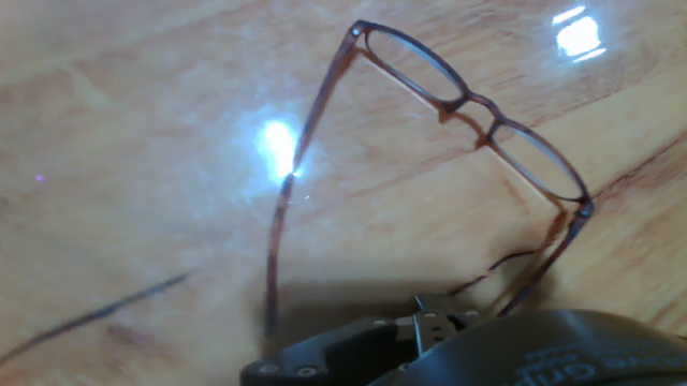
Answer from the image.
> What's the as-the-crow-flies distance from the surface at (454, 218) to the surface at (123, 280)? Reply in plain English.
It comes to 14.8 cm.
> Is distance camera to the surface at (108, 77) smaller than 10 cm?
No
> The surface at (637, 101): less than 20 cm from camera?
No
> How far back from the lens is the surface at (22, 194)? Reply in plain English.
About 20.1 cm.
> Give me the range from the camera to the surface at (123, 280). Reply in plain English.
Estimated at 20.4 cm.
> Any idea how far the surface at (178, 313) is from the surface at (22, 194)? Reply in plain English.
It's about 8.1 cm.
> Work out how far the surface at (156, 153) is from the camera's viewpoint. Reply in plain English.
It's about 20.9 cm away.
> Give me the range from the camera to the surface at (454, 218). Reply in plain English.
22.7 cm.
